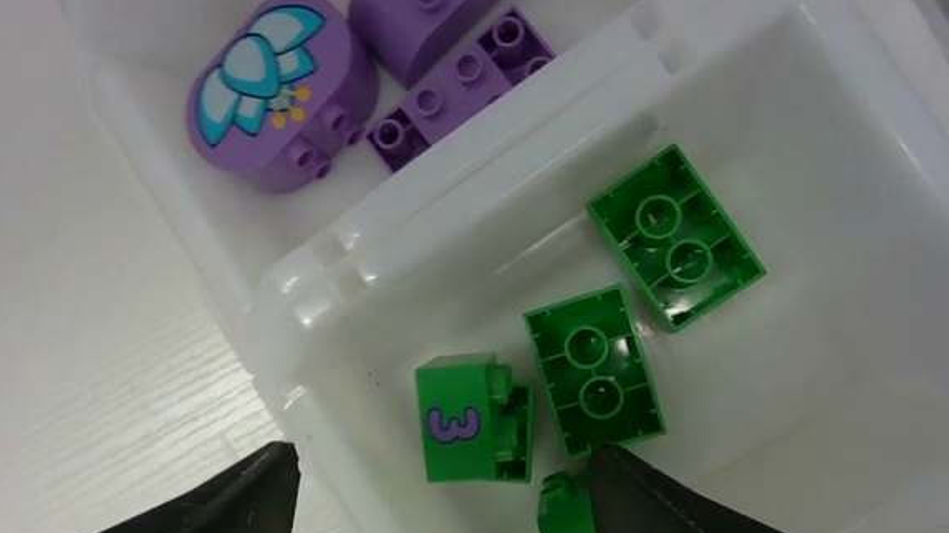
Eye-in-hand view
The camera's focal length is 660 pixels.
If a robot misplaced the green brick @ (476, 414) onto the lego @ (661, 220)'s location, which direction in the image fixes it, left or right?
=> left
For someone standing across from the camera and looking straight back at it, is the lego @ (661, 220) to the left or right of the green brick @ (476, 414)?
=> left
